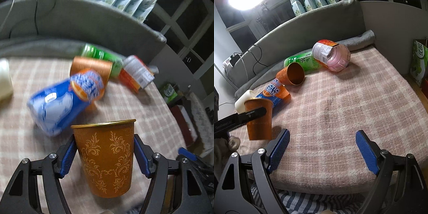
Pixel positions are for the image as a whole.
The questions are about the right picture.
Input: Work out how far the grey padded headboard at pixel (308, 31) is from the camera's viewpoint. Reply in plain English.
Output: Roughly 31.1 cm from the viewpoint.
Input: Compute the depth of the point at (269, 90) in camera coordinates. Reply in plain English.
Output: Estimated at 25.4 cm.
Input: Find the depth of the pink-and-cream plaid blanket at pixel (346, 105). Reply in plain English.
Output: 20.0 cm or so.
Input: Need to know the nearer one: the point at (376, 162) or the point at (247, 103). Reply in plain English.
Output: I'd say the point at (376, 162).
